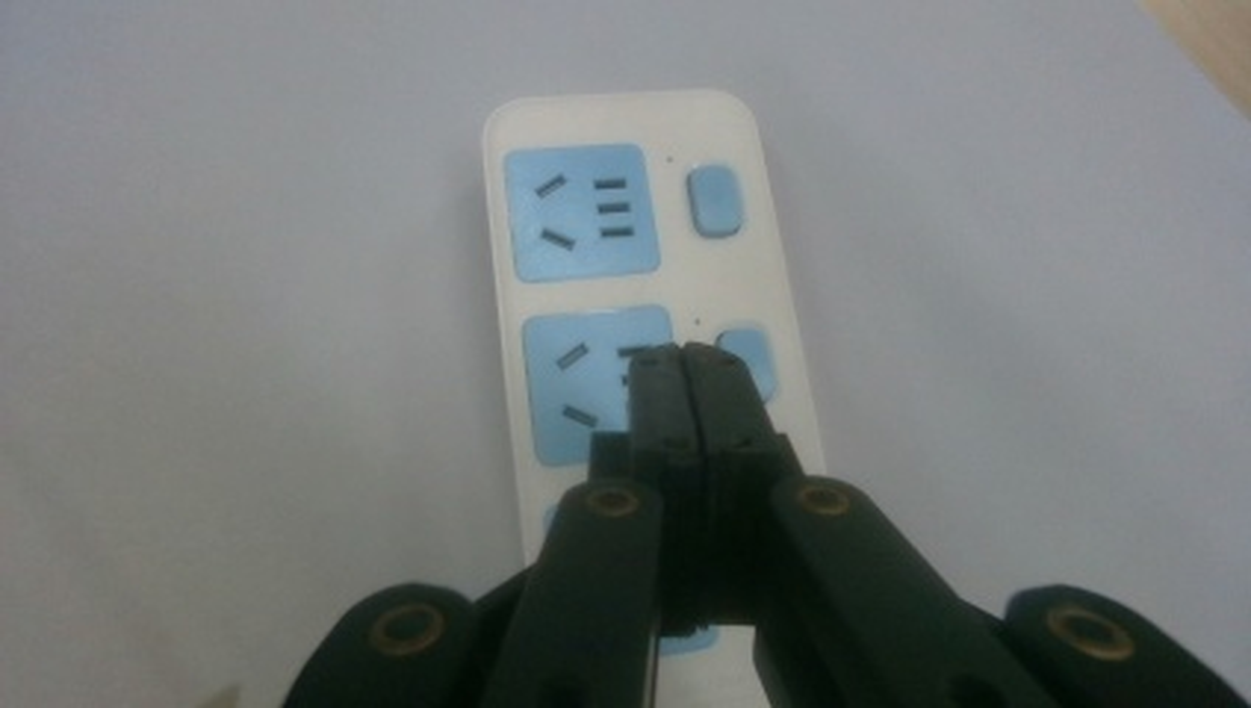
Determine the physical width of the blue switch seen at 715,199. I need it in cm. Just about 1.3 cm.
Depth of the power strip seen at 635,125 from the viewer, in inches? Depth: 6.5 in.
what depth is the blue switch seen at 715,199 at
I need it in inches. Somewhere near 6.3 in.
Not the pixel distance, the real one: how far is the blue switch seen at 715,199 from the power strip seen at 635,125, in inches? 1.1 in or so.
